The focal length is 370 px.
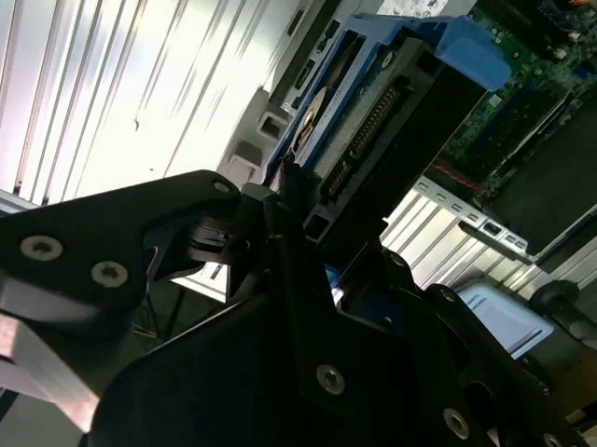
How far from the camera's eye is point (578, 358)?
1937mm

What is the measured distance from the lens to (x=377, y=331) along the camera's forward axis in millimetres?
88

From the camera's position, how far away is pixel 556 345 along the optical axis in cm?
193.4

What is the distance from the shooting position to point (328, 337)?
0.239 ft

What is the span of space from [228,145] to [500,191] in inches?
15.38

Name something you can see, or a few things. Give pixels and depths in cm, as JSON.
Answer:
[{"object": "disk", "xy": [373, 112], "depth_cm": 11.5}]

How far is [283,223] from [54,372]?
6.3 cm

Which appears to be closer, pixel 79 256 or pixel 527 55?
pixel 79 256

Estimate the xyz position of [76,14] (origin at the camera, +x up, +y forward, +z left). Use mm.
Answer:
(243, 427, 257)

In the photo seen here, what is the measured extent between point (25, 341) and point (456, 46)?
0.115 meters

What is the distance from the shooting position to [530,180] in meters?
0.484

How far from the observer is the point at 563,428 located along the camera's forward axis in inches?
3.31

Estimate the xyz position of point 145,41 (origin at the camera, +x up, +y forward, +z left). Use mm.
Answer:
(218, 442, 182)

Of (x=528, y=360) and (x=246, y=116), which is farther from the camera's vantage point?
(x=528, y=360)

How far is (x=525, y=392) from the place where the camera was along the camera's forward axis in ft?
0.294

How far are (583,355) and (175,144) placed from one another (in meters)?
2.337

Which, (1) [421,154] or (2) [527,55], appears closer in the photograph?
(1) [421,154]

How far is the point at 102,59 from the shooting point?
0.452 meters
